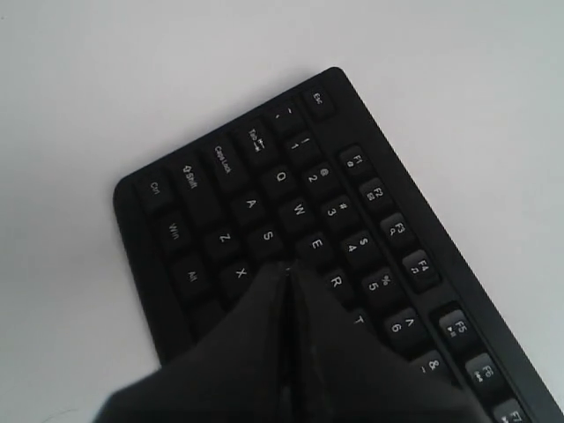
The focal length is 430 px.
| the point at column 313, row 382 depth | 61 millimeters |
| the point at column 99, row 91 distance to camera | 256 millimeters |
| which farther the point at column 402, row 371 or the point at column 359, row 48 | the point at column 359, row 48 |
